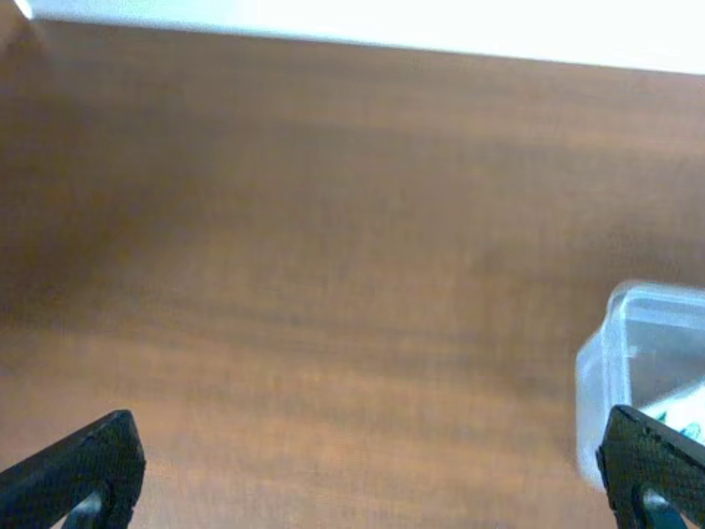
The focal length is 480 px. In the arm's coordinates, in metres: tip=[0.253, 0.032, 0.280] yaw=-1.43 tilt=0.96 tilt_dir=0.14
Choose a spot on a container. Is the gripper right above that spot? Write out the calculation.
Container: at (679, 331)
Where the gripper would land: (374, 503)
Error right in the picture ~ 0.227 m
Error up in the picture ~ 0.113 m
Picture right, in the arm's axes = (cos(yaw), sin(yaw)) = (cos(-1.43), sin(-1.43)) = (0.140, -0.990)
Picture up, in the arm's axes = (-sin(yaw), cos(yaw)) = (0.990, 0.140)
Move = error right * picture right + error up * picture up = 0.227 * (0.140, -0.990) + 0.113 * (0.990, 0.140) = (0.144, -0.209) m
New position = tip + move = (0.253, 0.032) + (0.144, -0.209) = (0.397, -0.177) m
Distance to move = sqrt(0.144**2 + (-0.209)**2) = 0.254 m
Lined up (within 0.02 m)? 0.254 >= 0.02, so no
